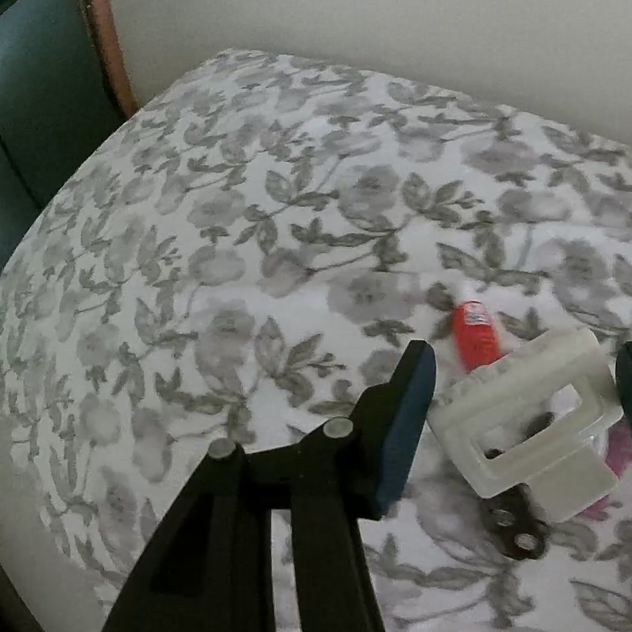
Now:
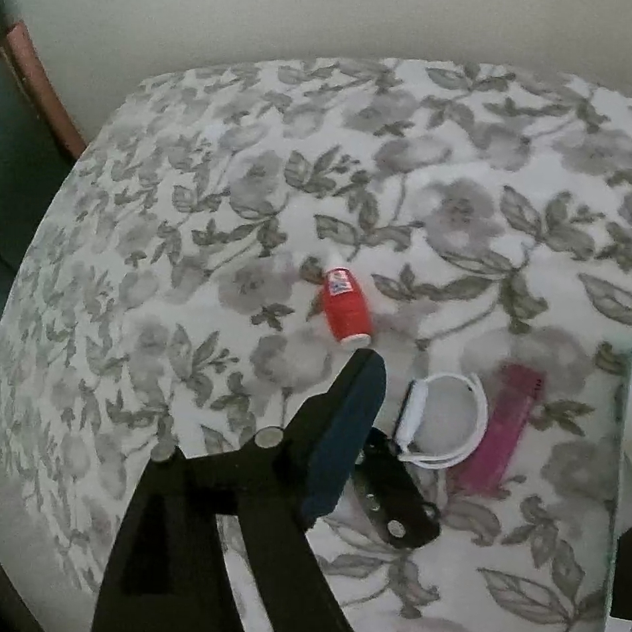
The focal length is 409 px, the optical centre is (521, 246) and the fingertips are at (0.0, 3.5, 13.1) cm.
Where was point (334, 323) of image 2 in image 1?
[465, 352]
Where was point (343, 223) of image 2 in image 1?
[469, 257]
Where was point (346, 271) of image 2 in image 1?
[481, 304]
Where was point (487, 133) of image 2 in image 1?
[601, 203]
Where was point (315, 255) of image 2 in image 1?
[444, 283]
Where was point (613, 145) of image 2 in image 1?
out of view
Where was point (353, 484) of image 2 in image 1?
[481, 501]
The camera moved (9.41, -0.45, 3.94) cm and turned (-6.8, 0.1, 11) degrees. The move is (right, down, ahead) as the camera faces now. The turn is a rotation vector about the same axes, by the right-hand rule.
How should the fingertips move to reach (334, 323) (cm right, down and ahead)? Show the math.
Match in image 1: (465, 352)
Lens distortion: too large to triangulate
Estimated depth ≈ 23.6 cm
Right of the camera ≈ -11.8 cm
Down from the camera ≈ 4.9 cm
Offset = (right, down, depth) − fingertips = (-11.8, 4.9, 23.6) − (0.0, 3.5, 13.1) = (-11.8, 1.4, 10.5) cm
Would the fingertips close on that exact spot? no
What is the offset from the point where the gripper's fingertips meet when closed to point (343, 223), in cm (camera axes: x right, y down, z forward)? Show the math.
Match in image 1: (469, 257)
Lens distortion: too large to triangulate
Estimated depth ≈ 29.8 cm
Right of the camera ≈ -13.9 cm
Down from the camera ≈ -1.8 cm
Offset = (right, down, depth) − fingertips = (-13.9, -1.8, 29.8) − (0.0, 3.5, 13.1) = (-13.9, -5.3, 16.7) cm
Would the fingertips close on that exact spot? no
